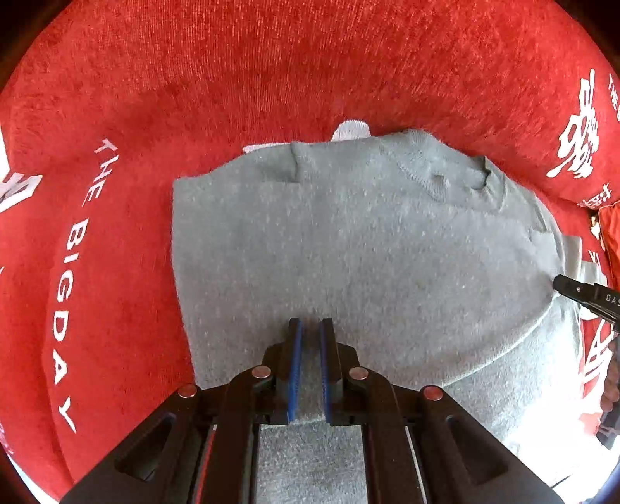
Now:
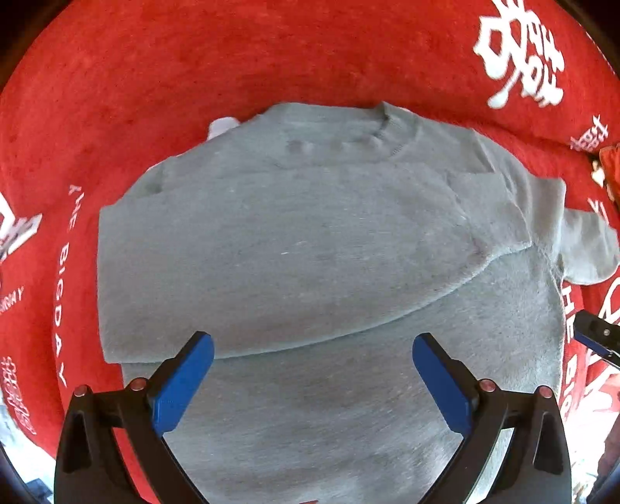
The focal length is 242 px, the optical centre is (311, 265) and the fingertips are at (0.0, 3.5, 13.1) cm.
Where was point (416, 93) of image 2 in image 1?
[511, 155]
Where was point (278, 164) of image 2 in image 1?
[430, 193]
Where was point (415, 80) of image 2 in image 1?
[519, 148]
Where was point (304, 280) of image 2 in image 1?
[477, 313]
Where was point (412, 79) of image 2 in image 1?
[518, 147]
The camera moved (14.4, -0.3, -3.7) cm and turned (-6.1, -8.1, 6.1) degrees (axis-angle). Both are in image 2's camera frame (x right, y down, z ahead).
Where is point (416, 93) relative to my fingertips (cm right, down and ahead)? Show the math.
In image 1: (511, 155)
Lens distortion: too large to triangulate
Estimated depth ≈ 18.4 cm
Right of the camera ≈ 10.8 cm
Down from the camera ≈ -17.8 cm
From the fingertips = (right, down, depth) - fingertips = (10.8, -17.8, 18.4) - (0.0, 3.5, 13.1) = (10.8, -21.3, 5.3) cm
Would the fingertips close on that exact spot? no
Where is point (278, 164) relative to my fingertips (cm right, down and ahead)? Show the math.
In image 1: (430, 193)
Lens distortion: too large to triangulate
Estimated depth ≈ 18.7 cm
Right of the camera ≈ -2.8 cm
Down from the camera ≈ -8.4 cm
From the fingertips = (right, down, depth) - fingertips = (-2.8, -8.4, 18.7) - (0.0, 3.5, 13.1) = (-2.8, -11.9, 5.6) cm
Would the fingertips close on that exact spot? no
